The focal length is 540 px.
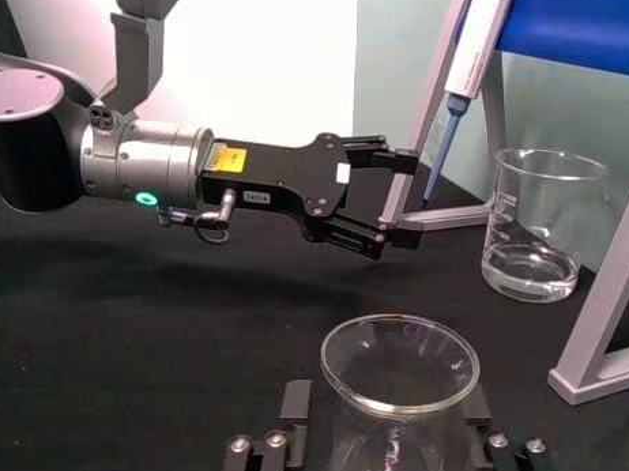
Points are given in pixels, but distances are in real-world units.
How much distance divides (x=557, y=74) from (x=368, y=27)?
19.65 inches

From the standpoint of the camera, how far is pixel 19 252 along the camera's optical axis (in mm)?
533

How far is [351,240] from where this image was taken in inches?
13.34

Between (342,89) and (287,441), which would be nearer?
(287,441)

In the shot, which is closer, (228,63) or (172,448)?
(172,448)

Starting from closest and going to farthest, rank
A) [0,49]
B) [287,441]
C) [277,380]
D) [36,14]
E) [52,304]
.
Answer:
[287,441] → [277,380] → [52,304] → [0,49] → [36,14]

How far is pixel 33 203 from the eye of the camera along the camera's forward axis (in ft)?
1.207

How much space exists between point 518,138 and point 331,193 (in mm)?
355

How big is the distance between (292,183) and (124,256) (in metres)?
0.247

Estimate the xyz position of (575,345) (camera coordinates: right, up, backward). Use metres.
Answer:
(0.171, -0.072, -0.339)

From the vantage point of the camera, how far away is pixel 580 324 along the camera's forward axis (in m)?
0.337

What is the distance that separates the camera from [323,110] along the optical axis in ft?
3.519

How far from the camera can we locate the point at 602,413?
33.0 cm

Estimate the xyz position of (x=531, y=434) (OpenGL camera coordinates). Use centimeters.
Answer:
(13.1, -12.1, -31.4)

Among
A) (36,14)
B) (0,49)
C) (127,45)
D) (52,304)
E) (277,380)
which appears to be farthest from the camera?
(36,14)

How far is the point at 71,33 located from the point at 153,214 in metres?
0.502

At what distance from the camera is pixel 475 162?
69.2 centimetres

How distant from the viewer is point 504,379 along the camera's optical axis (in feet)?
1.185

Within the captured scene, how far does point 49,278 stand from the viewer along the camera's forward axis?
48.7 cm

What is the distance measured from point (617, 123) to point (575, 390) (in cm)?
26.7

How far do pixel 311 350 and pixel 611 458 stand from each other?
0.664 ft

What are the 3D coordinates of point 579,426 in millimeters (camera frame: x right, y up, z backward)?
(164, -119, -319)

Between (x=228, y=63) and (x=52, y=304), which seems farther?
(x=228, y=63)
